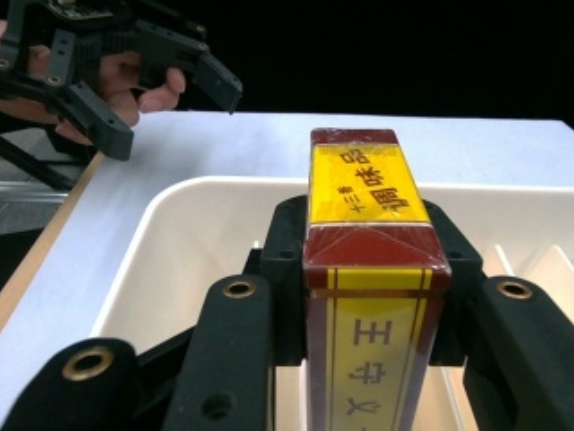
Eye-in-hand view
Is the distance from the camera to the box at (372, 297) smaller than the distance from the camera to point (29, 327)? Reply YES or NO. YES
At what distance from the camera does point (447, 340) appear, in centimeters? 8.2 cm from the camera.
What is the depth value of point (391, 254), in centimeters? 7.2 cm.
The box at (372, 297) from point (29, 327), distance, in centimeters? Estimated: 22.8 cm.
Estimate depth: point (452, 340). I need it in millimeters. Around 82 mm.
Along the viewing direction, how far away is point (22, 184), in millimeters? 1338 mm from the camera.
